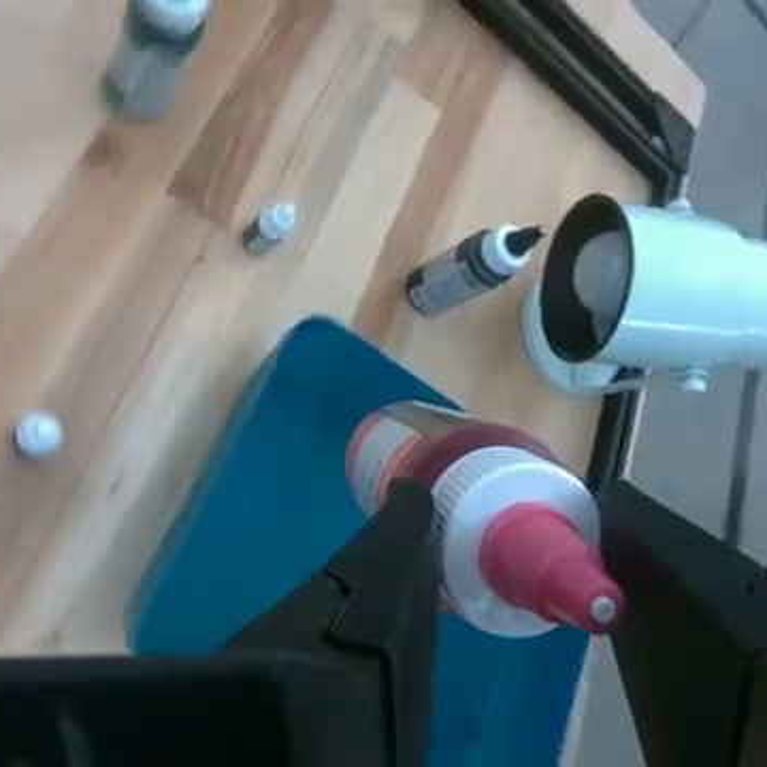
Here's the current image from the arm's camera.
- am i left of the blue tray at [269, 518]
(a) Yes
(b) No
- (b) No
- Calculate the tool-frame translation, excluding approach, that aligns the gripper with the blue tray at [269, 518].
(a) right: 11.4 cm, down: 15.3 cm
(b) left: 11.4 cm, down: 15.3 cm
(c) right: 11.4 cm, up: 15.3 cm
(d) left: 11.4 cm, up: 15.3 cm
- (b) left: 11.4 cm, down: 15.3 cm
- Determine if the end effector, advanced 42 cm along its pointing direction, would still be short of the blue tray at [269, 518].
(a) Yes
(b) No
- (b) No
